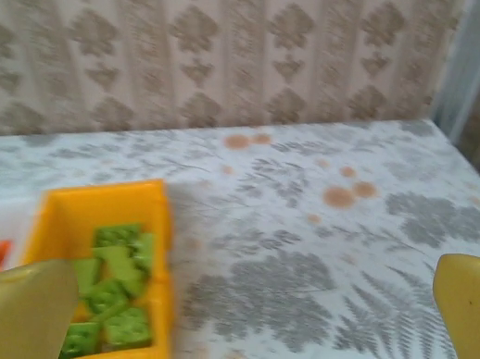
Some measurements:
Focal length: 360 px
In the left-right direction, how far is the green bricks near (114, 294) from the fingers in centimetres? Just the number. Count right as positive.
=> -12.8
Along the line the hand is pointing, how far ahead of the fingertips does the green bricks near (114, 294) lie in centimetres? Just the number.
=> 17.3
